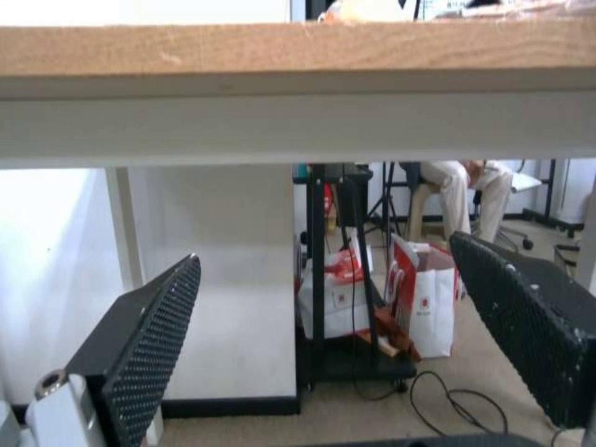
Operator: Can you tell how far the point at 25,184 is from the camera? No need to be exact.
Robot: 81 cm
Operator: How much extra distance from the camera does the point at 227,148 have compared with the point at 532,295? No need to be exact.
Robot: 17 cm
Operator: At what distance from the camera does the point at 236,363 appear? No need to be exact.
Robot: 93 cm
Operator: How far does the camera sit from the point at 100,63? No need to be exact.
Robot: 17 cm
